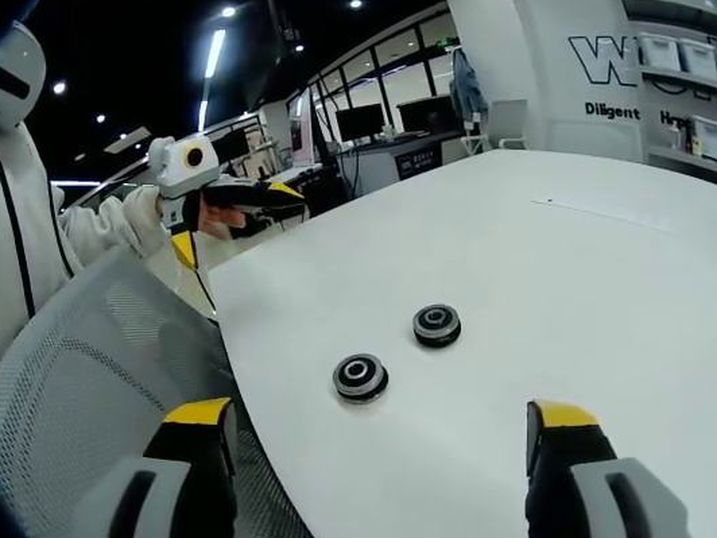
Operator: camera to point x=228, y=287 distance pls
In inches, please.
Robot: That's 19.2 in.
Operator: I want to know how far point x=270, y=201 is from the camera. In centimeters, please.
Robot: About 32.6 cm from the camera.
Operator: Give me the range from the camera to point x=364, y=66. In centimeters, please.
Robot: Roughly 371.5 cm.
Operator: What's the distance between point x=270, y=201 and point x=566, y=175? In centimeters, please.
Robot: approx 70.5 cm
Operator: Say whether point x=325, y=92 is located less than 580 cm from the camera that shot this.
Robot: yes
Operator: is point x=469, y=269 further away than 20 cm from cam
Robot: yes
